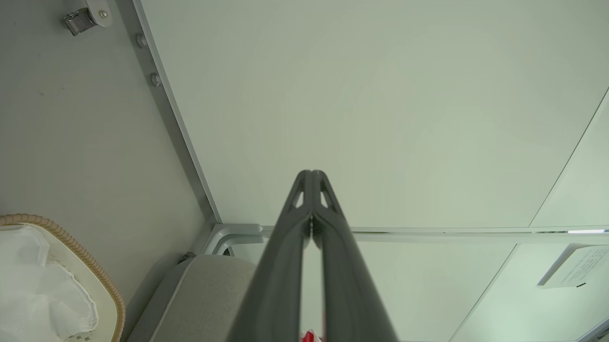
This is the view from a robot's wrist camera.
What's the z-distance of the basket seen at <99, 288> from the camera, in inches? Roughly 14.5 inches from the viewpoint.
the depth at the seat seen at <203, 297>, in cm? That's 57.5 centimeters.
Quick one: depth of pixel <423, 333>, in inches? About 47.6 inches.
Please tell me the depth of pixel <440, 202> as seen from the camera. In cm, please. Roughly 70.7 centimeters.
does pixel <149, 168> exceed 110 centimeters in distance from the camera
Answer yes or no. no
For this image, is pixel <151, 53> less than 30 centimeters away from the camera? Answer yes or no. no
